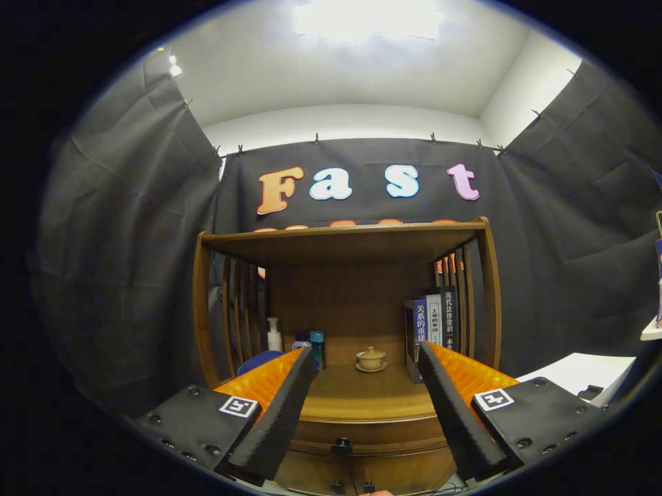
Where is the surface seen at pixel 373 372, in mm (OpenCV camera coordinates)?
(107, 403, 540)

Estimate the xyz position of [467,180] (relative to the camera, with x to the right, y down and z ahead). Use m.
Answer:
(0.909, -0.547, 1.281)

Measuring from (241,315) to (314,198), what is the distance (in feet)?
3.35

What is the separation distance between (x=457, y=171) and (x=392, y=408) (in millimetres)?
1595

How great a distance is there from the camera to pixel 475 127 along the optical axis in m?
1.78

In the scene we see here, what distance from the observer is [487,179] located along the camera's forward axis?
1.26 metres

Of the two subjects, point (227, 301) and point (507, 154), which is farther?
point (507, 154)

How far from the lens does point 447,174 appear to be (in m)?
1.32

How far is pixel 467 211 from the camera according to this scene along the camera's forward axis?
1.21 m

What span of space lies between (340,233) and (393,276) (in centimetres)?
37.1

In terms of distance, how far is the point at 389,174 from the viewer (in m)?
1.37

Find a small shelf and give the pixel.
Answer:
[658,333]

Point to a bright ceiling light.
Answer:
(366,17)

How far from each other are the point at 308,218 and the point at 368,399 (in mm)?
1157

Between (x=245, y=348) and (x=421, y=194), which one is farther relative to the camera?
(x=421, y=194)

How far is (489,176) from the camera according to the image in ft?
4.16

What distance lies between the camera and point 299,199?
4.643ft

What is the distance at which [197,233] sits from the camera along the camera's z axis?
120.0 centimetres

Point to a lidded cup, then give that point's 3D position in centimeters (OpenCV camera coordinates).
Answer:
[372,357], at (10.1, 33.9, 53.3)

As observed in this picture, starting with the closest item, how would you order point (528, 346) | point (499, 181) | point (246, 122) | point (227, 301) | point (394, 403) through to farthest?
point (394, 403)
point (227, 301)
point (528, 346)
point (499, 181)
point (246, 122)

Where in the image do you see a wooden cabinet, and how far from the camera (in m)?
[345,303], 0.688 m
